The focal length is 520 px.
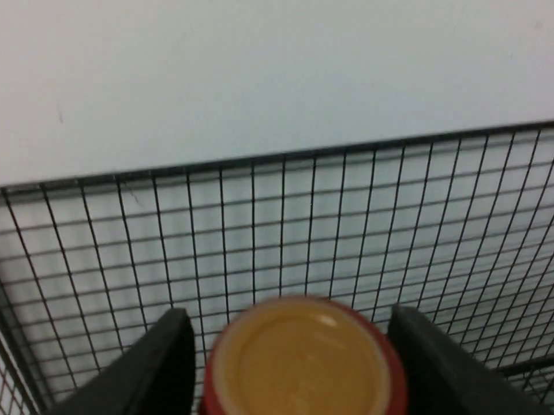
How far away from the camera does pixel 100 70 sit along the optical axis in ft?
0.62

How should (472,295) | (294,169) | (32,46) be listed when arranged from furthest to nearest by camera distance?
(472,295)
(294,169)
(32,46)

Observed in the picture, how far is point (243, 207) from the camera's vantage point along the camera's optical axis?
0.24m

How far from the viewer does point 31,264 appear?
0.764 ft

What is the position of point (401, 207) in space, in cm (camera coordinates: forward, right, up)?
(26.2, 6.3, 0.0)

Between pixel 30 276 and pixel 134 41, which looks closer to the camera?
pixel 134 41

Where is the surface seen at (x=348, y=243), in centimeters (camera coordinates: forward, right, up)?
(27.4, 3.8, -1.9)

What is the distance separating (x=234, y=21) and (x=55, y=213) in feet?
0.36

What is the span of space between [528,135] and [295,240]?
12.4 centimetres

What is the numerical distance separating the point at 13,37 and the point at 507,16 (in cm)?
18.5

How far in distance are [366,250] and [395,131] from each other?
0.240 ft

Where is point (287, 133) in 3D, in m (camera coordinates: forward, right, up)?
(0.224, 0.004, 0.032)

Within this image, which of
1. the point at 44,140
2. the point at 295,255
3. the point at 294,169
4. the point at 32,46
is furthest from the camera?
the point at 295,255

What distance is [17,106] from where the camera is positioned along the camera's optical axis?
0.19 metres

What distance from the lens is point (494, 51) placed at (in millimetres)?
221

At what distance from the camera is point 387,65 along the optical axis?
214mm

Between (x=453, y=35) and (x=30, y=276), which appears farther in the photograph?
(x=30, y=276)

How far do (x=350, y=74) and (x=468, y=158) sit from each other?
0.08 meters

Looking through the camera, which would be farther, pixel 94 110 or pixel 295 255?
pixel 295 255

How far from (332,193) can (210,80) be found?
0.08 meters

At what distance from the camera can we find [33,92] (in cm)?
18.8

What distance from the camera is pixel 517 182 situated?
10.75 inches

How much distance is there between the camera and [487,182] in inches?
10.58
